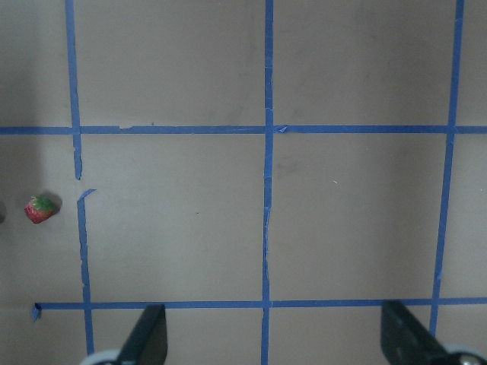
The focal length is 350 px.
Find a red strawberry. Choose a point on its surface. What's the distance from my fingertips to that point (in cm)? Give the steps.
Where the fingertips would meet: at (271, 310), depth ≈ 16.0 cm
Red strawberry: at (39, 208), depth ≈ 43.4 cm
Forward = object depth − fingertip depth = 43.4 − 16.0 = 27.4 cm
Right of the fingertips ≈ -26.4 cm
Down from the fingertips ≈ -2.7 cm
Straight-line distance = √(forward² + right² + down²) = √(27.4² + (-26.4)² + (-2.7)²) = 38.1 cm
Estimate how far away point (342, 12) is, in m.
0.429
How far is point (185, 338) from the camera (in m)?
0.499
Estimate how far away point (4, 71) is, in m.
0.431
